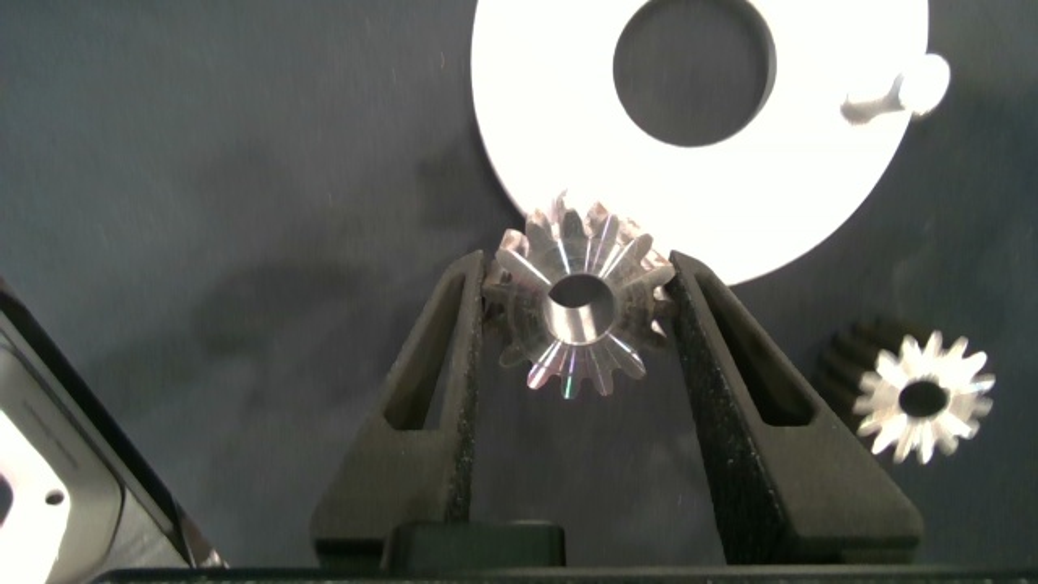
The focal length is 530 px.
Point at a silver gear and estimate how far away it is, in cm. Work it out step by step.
Position in the image: (928, 365)
Endpoints: (860, 382), (984, 413)
Size in pixels = √((984 - 860)² + (413 - 382)²) = 128 px
Physical size ≈ 4.1 cm
Depth = focal length × physical size / size in pixels = 530 × 4.1 / 128 = 17.0 cm
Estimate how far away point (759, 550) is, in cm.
7.1
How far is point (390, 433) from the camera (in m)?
0.076
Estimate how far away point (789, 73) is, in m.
0.158
